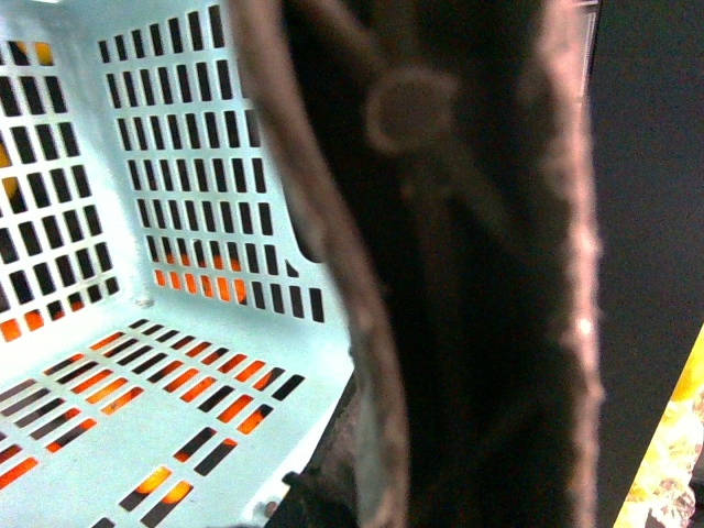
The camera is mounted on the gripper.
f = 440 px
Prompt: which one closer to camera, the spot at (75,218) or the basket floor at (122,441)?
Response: The basket floor at (122,441).

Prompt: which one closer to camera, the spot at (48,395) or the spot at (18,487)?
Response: The spot at (18,487).

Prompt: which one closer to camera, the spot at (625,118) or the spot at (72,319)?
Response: The spot at (625,118).

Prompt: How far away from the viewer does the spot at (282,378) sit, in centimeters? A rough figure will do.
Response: Roughly 26 cm.

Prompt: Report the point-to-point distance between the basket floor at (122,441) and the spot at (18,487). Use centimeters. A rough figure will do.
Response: Roughly 4 cm.

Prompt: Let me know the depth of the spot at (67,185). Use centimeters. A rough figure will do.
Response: Roughly 28 cm.

